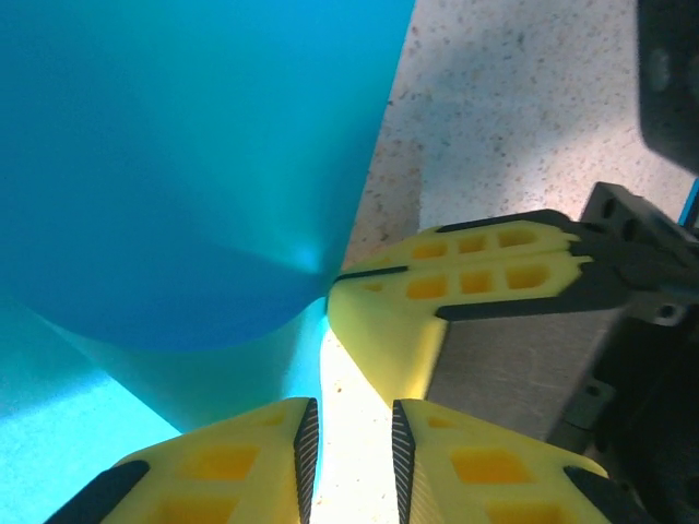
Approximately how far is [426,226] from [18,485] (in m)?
0.133

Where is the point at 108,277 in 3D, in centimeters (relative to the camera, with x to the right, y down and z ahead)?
(-4.9, 0.3, 8.6)

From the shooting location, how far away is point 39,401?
8.7cm

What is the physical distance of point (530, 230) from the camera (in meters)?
0.119

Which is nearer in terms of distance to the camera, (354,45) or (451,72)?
(354,45)

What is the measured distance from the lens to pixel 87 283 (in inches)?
3.30

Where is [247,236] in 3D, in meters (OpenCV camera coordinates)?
(-0.025, -0.006, 0.106)

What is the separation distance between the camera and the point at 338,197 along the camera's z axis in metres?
0.121

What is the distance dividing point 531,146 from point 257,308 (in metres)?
0.141

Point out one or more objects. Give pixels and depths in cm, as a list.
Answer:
- paper [187,164]: 9.0 cm

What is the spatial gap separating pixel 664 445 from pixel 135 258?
0.401 feet

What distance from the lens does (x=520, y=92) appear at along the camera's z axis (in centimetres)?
16.3

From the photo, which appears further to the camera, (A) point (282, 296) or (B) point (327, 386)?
(B) point (327, 386)

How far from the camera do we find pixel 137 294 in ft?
0.298

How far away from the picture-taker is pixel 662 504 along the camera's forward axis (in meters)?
0.091

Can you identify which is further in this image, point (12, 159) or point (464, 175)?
point (464, 175)

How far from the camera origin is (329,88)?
10.6cm
